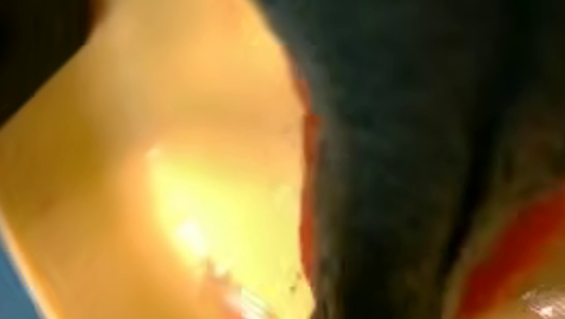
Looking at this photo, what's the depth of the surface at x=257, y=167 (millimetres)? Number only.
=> 107
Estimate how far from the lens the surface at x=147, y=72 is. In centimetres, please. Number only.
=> 10.8
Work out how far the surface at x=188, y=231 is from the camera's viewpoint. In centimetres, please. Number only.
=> 11.9
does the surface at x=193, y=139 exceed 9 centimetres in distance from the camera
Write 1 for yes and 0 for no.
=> 1
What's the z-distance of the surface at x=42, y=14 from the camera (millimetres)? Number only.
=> 100
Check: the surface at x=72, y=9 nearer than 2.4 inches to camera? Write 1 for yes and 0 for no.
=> 0
